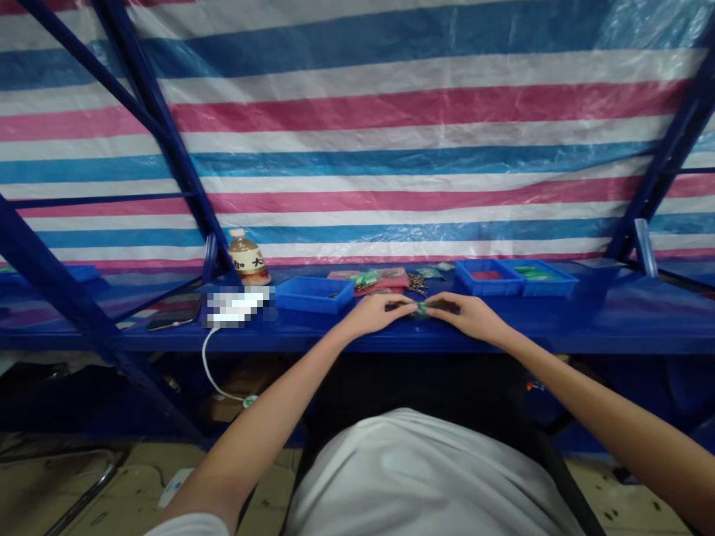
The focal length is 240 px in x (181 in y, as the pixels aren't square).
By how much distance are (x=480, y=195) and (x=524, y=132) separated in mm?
187

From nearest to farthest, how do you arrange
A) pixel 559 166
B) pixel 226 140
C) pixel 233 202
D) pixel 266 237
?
pixel 559 166
pixel 226 140
pixel 233 202
pixel 266 237

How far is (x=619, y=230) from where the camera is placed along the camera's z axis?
0.620 m

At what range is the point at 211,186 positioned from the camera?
0.688 metres

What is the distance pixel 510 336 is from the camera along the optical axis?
1.047 feet

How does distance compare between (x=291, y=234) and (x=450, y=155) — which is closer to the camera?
(x=450, y=155)

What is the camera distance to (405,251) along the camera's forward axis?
74.9cm

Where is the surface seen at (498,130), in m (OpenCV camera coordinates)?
(0.316, -0.407, 0.533)

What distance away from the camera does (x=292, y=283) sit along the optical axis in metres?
0.552

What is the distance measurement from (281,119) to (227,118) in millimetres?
134

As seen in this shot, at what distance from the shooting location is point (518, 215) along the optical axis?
2.154 ft

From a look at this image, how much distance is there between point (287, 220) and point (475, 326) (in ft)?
2.067

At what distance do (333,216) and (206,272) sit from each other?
42.2 centimetres

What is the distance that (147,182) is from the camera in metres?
0.713

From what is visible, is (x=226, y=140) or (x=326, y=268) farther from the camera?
(x=326, y=268)

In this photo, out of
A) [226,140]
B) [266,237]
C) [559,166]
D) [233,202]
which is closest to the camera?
[559,166]

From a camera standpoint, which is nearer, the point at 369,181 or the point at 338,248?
the point at 369,181

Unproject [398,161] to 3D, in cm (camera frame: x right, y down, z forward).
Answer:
(10.4, -35.7, 62.1)

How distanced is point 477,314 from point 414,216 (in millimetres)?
479

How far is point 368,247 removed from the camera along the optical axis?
0.763 metres

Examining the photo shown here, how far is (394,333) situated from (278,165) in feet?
2.076

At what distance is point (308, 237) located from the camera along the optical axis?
0.786 metres

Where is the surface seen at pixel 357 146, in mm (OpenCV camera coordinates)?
(2, -398, 614)
